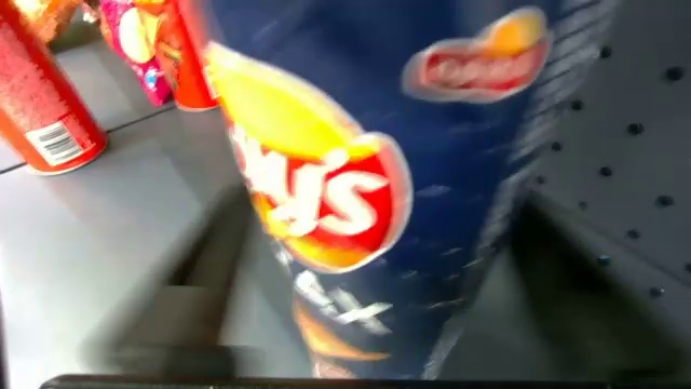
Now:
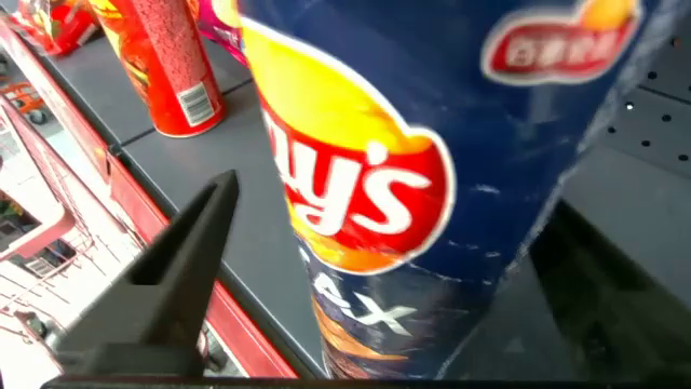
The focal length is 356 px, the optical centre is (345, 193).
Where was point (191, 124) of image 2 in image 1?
[52, 163]
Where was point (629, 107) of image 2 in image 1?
hidden
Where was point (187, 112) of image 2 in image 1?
[44, 151]
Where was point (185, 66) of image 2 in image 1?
[31, 106]
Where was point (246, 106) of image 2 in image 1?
[128, 144]
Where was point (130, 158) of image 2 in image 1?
out of view
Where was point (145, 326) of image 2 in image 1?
on the gripper
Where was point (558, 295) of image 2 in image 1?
on the gripper
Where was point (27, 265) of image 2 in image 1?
out of view
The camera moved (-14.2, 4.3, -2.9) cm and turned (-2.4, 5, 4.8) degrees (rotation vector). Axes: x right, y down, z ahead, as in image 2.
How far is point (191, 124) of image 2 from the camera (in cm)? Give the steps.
Match in image 1: (52, 163)
Lens distortion: small
Corrected for the turn = (52, 163) rotated by (2.4, -5, -4.8) degrees = (-8, 173)
Shift in x = -8 - 191 = -199 px
Pixels from centre = -8 - 345 = -353 px
Depth = (focal length * move right - pixels from centre * move ahead) / shift = (356 * (-14.2) - (-353) * (-2.9)) / (-199) = (-5055.2 - 1023.7) / (-199) = -6078.9 / (-199) = 30.5 cm
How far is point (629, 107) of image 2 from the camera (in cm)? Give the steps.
Match in image 1: hidden, so can't triangulate
Estimated depth: about 27.3 cm
